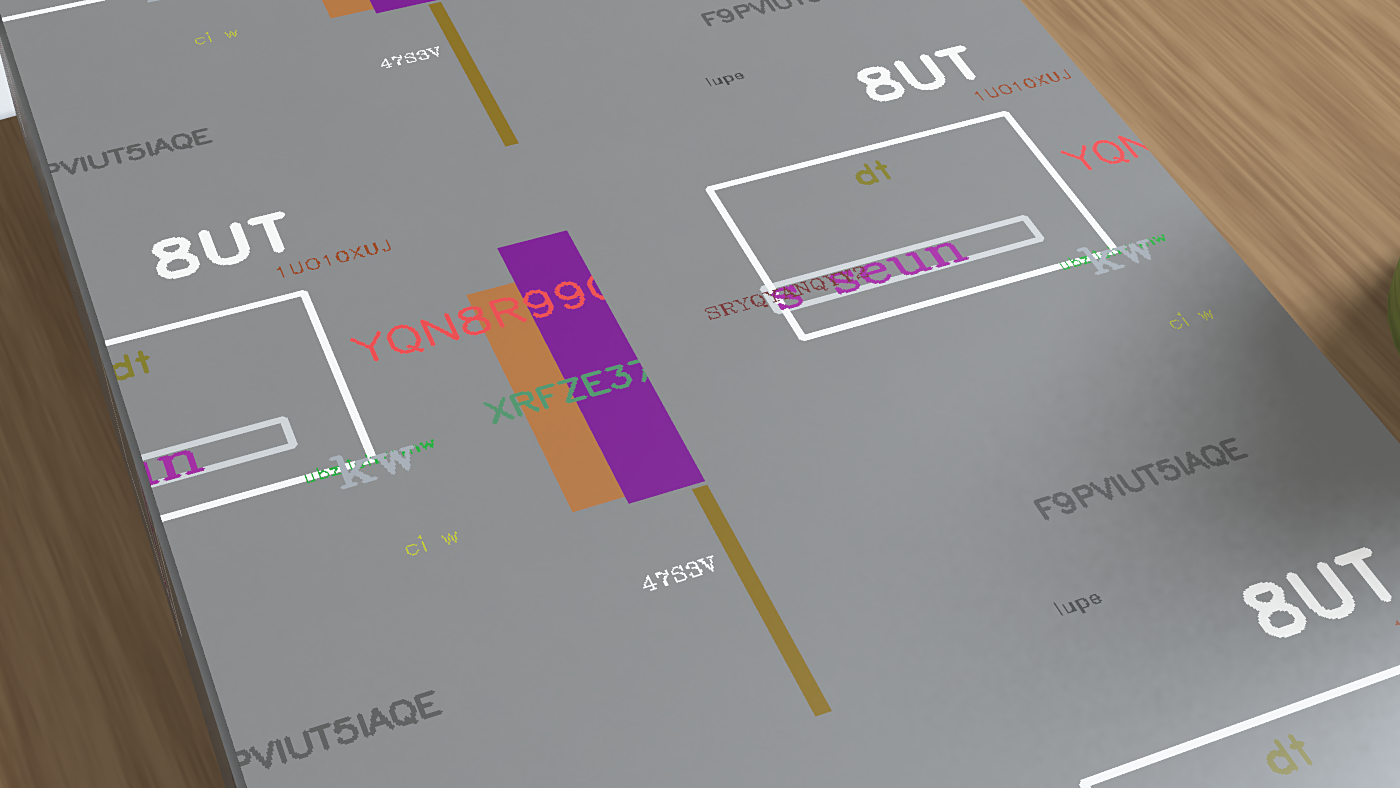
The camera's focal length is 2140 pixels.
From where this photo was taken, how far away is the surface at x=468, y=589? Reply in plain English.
Roughly 25.2 cm from the viewpoint.
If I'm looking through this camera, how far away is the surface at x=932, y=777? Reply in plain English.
23.6 cm, roughly.
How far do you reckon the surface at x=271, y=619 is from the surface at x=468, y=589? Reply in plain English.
Just about 2.3 cm.
